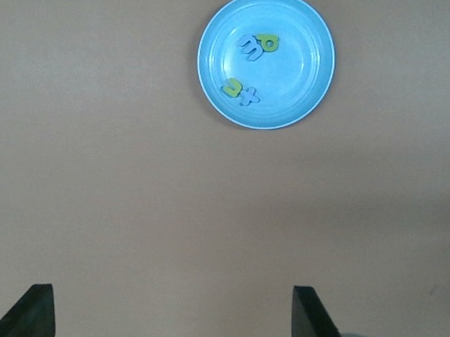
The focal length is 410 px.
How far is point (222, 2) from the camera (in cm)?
60.5
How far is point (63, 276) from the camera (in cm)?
67.7
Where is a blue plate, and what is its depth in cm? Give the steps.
Position in the image: (265, 55)
Opposite edges: (198, 59), (333, 59)
Apparent size = 333 - 198 = 135 px
Physical size ≈ 19.8 cm
Distance = focal length * physical size / apparent size = 410 * 19.8 / 135 = 60.1 cm
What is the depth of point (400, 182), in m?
0.626
